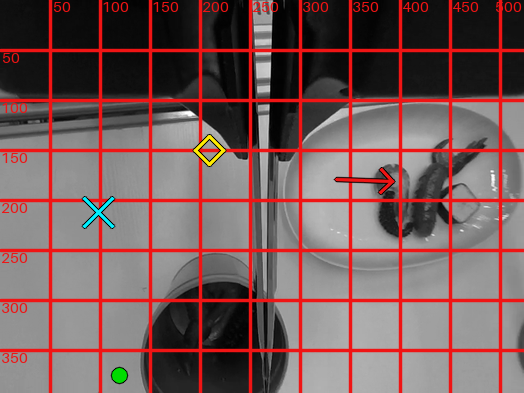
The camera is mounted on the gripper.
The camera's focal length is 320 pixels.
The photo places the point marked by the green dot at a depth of 0.353 meters.
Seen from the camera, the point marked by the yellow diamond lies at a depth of 0.384 meters.
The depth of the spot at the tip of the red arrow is 0.400 meters.
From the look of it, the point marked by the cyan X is 0.361 meters from the camera.
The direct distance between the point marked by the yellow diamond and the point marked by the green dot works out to 0.274 meters.
